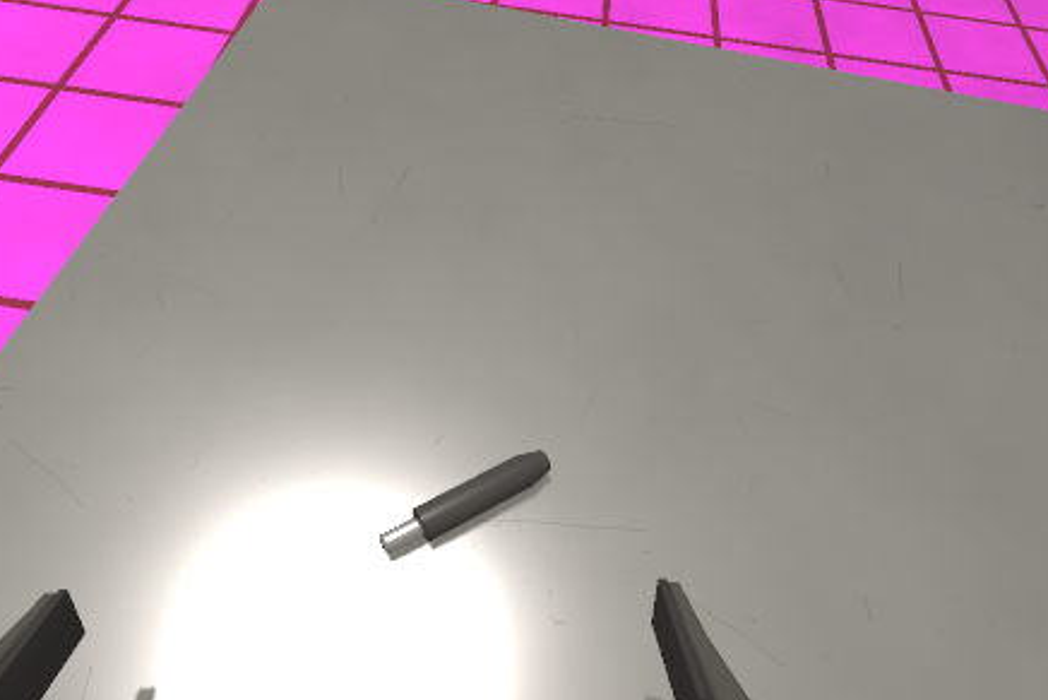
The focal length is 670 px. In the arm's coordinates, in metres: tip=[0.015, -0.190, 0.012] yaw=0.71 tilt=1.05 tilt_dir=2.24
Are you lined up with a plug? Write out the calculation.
Plug: pixel (467, 499)
Going straight down, the gripper lands at: (379, 656)
Offset right in the image ≈ 0.021 m
Offset up in the image ≈ 0.038 m
Image right, in the arm's axes = (cos(yaw), sin(yaw)) = (cos(0.71), sin(0.71)) = (0.758, 0.652)
Image up, in the arm's axes = (-sin(yaw), cos(yaw)) = (-0.652, 0.758)
Move = offset right × image right + offset up × image up = 0.021 × (0.758, 0.652) + 0.038 × (-0.652, 0.758) = (-0.009, 0.042) m
New position = tip + move = (0.015, -0.190) + (-0.009, 0.042) = (0.006, -0.148) m
Length of the move = √((-0.009)² + 0.042²) = 0.043 m
Lined up (within 0.02 m)? 0.043 ≥ 0.02, so no
